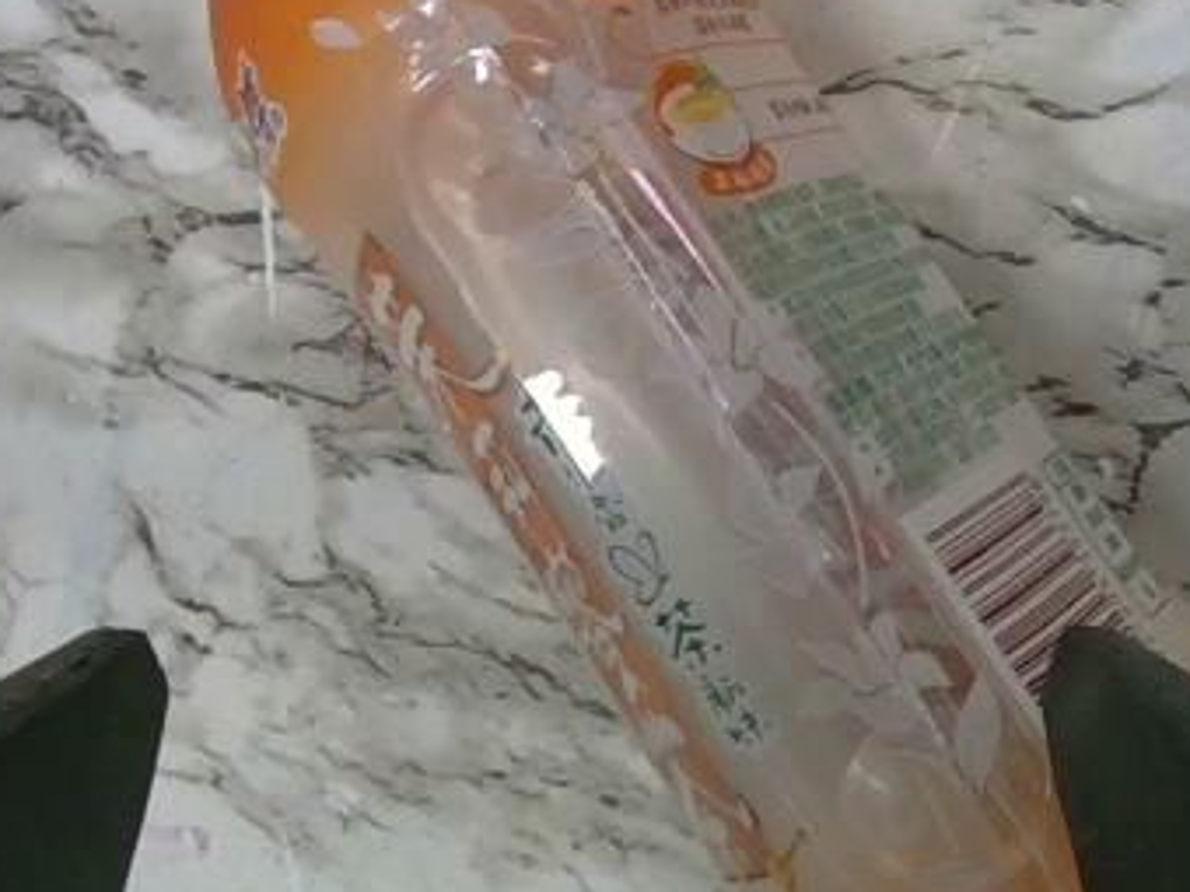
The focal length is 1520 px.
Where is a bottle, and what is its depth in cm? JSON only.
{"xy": [561, 162], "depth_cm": 16.0}
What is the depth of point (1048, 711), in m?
0.149
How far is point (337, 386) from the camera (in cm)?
24.8
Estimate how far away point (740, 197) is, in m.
0.162
